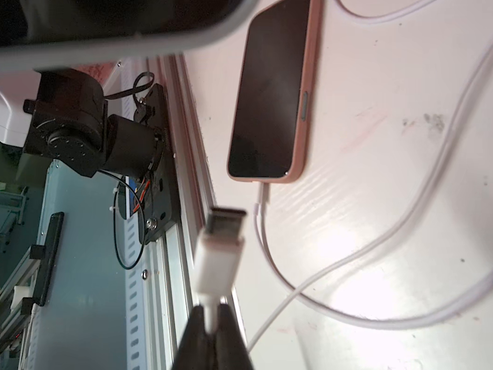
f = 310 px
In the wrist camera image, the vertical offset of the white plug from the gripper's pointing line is 3 centimetres up.
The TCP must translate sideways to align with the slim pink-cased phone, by 8 centimetres to the right.
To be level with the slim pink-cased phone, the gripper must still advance 19 centimetres.
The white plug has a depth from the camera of 8 centimetres.
